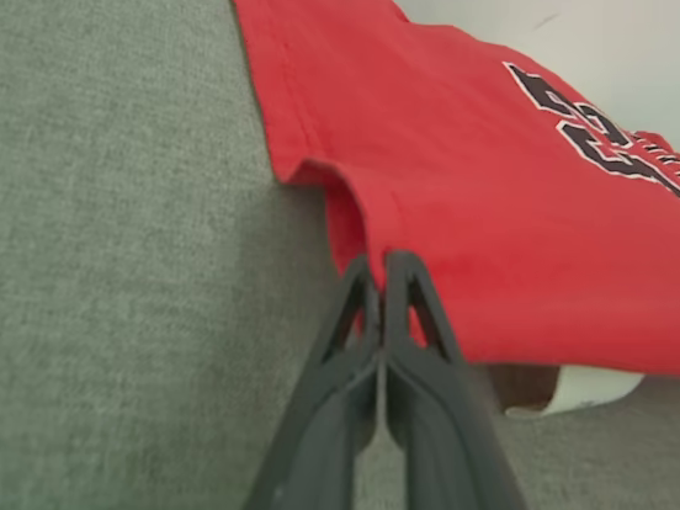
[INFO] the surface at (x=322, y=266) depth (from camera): 14.7 centimeters.
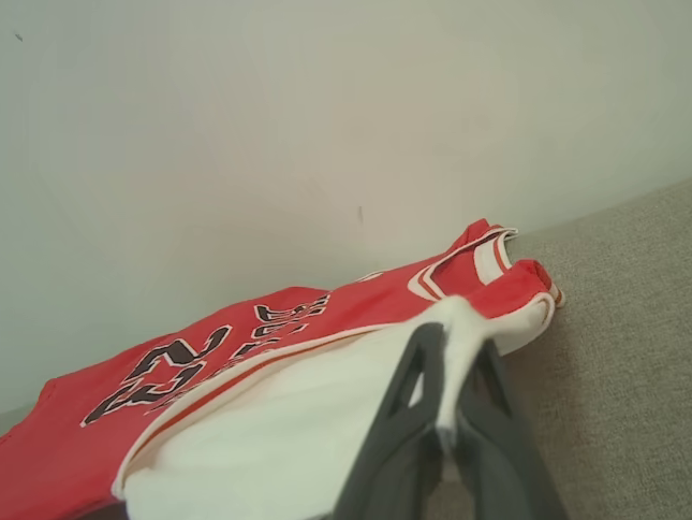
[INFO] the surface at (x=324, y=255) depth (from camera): 45.8 centimeters.
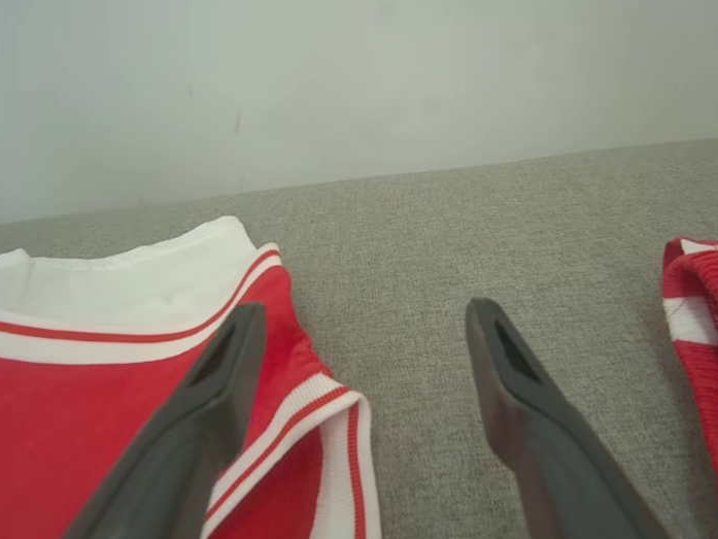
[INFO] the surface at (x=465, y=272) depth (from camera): 20.1 centimeters.
